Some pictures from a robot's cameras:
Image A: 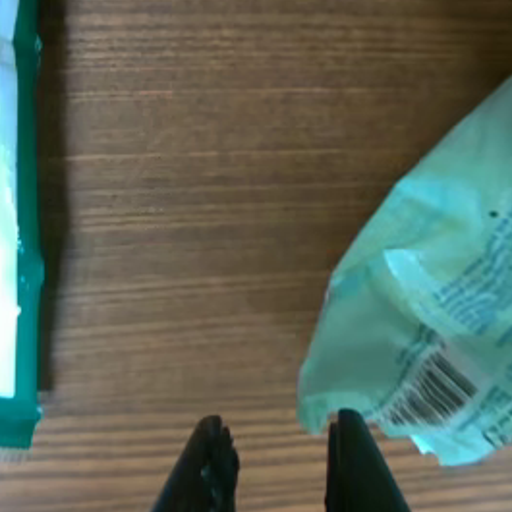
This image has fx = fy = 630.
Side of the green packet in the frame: right.
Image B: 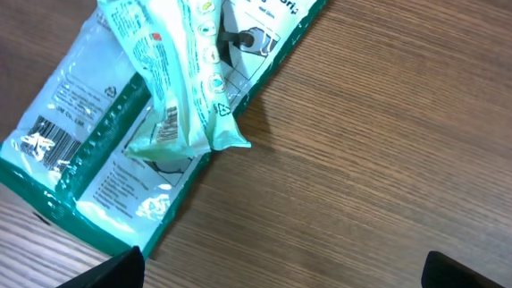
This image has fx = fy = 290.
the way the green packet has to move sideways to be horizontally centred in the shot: right.
